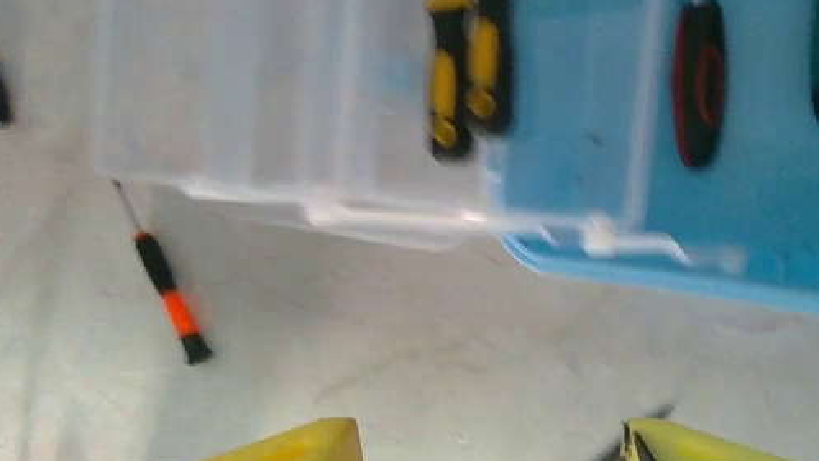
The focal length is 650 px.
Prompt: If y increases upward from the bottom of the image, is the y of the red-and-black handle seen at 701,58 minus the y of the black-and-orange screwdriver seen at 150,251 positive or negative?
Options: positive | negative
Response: positive

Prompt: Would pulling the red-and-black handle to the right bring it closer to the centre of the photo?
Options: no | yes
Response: no

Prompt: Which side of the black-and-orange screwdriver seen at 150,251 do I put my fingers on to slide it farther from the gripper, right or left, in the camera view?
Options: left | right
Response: right

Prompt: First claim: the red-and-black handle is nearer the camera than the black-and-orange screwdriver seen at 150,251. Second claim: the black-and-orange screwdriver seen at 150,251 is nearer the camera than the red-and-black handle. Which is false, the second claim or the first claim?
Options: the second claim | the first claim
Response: the second claim

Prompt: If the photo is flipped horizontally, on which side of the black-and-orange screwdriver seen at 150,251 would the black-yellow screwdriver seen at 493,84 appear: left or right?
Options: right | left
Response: left

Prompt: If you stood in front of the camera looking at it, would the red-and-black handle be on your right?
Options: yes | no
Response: no

